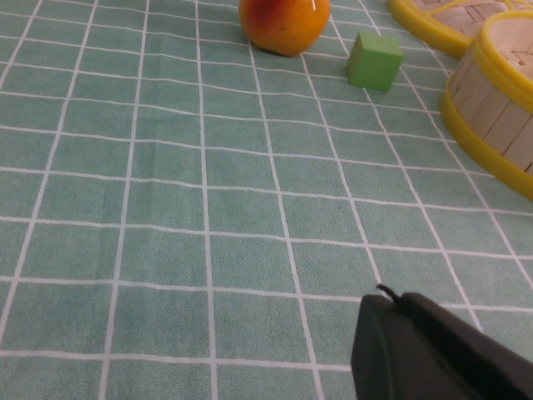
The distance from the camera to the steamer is 36.7 cm.
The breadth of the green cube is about 4.4 cm.
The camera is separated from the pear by 42.9 cm.
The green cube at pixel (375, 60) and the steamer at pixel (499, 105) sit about 11.0 cm from each other.
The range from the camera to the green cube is 43.7 cm.
